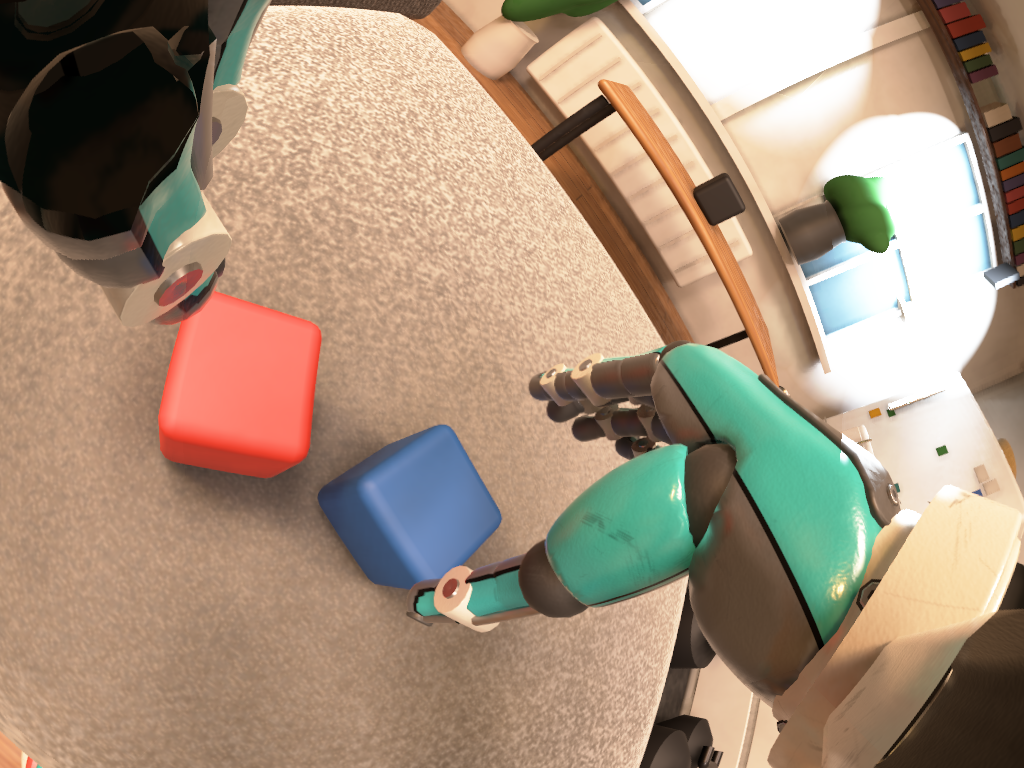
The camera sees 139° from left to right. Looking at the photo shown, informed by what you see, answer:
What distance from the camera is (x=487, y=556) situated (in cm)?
21.5

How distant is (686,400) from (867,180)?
8.230 ft

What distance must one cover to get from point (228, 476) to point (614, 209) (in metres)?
2.64

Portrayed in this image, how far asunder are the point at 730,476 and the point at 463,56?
2.41 metres

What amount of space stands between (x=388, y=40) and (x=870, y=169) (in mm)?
2633

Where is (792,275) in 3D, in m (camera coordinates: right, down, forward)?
(1.614, -0.624, 2.000)

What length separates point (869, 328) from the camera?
6.793ft

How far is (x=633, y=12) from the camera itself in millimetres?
1486

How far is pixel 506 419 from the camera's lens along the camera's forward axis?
0.854 feet

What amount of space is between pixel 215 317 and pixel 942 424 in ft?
9.62

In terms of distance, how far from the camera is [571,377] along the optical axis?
114 mm

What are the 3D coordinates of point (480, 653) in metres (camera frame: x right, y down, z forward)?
(-0.016, 0.141, 0.189)

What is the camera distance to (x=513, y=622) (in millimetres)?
211

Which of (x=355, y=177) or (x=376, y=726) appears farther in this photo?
(x=355, y=177)

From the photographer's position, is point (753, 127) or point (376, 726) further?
point (753, 127)

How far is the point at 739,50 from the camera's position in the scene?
1.51 m

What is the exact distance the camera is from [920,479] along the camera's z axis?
144.1 centimetres

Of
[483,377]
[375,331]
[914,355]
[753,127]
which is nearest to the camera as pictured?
[375,331]

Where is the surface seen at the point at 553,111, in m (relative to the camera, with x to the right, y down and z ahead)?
(0.249, -1.632, 2.155)

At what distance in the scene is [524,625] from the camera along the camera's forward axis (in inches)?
8.50

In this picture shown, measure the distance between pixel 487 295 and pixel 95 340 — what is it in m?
0.23

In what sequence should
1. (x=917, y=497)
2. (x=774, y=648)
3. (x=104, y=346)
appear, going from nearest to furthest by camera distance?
(x=774, y=648), (x=104, y=346), (x=917, y=497)

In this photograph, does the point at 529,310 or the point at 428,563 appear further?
the point at 529,310
